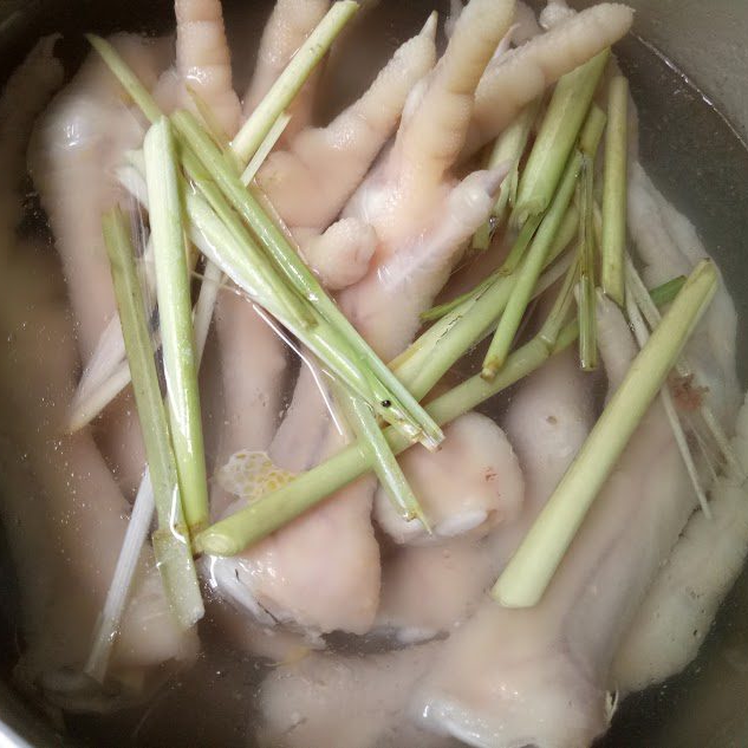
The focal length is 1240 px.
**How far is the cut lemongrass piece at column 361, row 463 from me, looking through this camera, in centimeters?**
26.2 cm.

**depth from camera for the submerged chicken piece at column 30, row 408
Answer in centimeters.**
27.6 cm.

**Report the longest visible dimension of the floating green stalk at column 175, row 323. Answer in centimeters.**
8.9 cm.

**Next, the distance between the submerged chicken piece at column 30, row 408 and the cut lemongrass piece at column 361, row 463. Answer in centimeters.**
7.6 cm.

